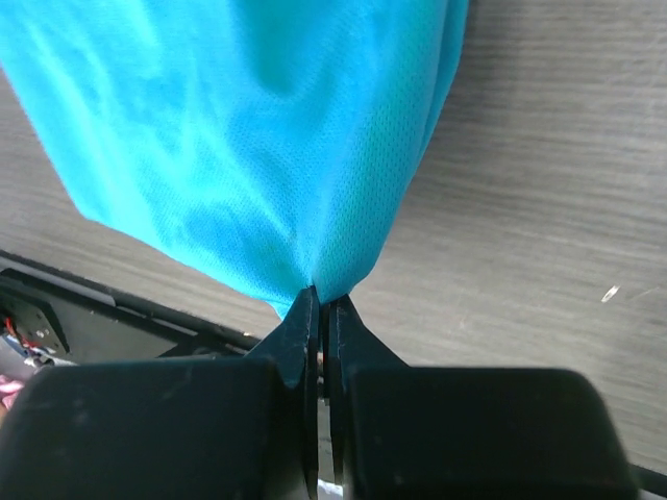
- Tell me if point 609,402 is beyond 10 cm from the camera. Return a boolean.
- True
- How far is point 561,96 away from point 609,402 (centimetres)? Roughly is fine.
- About 14 cm.
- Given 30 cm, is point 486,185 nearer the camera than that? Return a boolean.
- True
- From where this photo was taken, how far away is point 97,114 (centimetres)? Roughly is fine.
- About 18 cm.
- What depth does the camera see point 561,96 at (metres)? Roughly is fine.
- About 0.12 m.
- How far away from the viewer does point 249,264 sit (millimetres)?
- About 171 mm.
